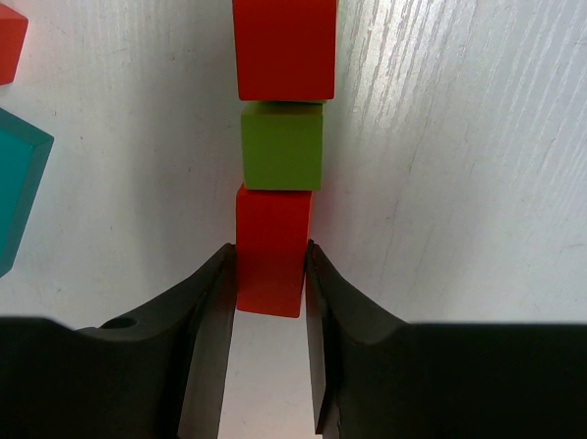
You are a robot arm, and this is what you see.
Sideways adjustment for the red cube at (x=0, y=27)? Round it. Reply in plain English.
The sideways correction needed to align the end effector with the red cube at (x=0, y=27) is 3 inches left.

Say whether the red block at (x=284, y=30) is less than 2 inches from the pincer tips.
no

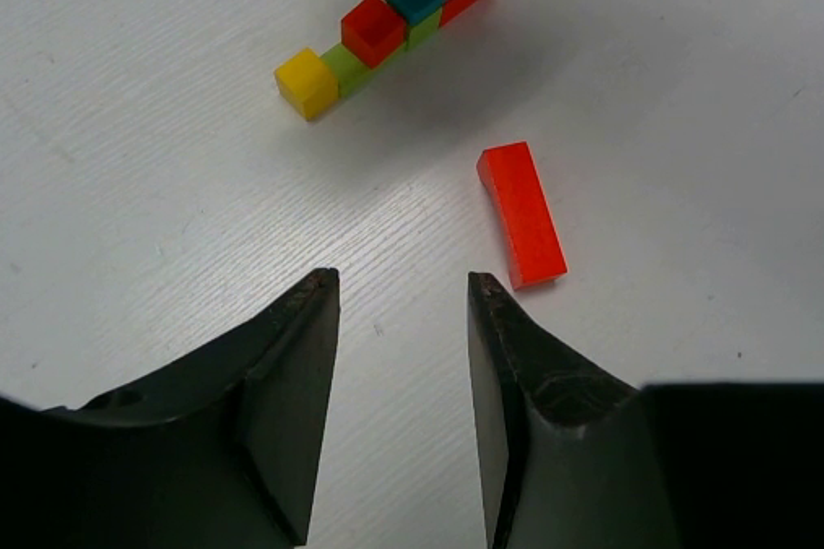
Sideways adjustment for the red block at (x=509, y=176)? Round it. Reply in plain English.
The sideways correction needed to align the end effector with the red block at (x=509, y=176) is 2 inches right.

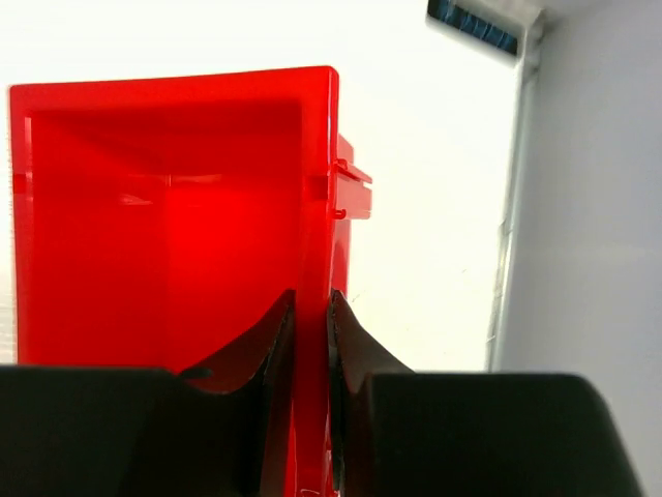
Sideways adjustment for the red plastic bin at (x=178, y=201)? Round it. Reply in plain English.
The sideways correction needed to align the end effector with the red plastic bin at (x=178, y=201) is 3 inches left.

